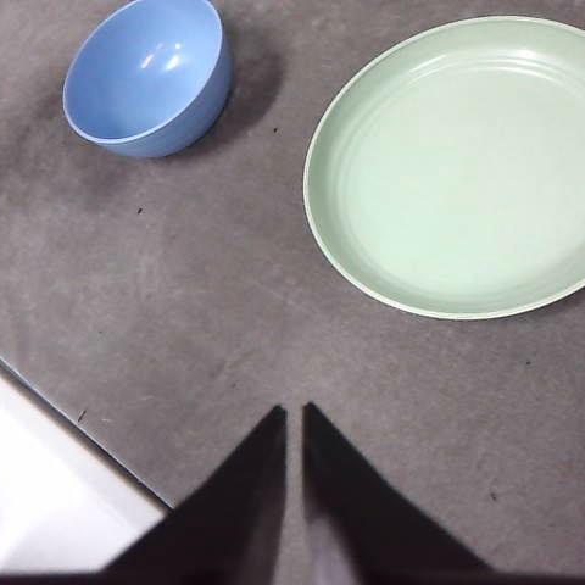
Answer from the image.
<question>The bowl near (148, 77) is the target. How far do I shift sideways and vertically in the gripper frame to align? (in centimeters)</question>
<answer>You'd move 12 centimeters to the left and 7 centimeters up.</answer>
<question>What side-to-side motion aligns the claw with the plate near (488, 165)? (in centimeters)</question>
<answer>Maybe 12 centimeters to the right.</answer>
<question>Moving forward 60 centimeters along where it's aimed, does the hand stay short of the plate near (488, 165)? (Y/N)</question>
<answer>N</answer>
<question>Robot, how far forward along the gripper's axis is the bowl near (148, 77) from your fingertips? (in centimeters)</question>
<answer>About 40 centimeters.</answer>
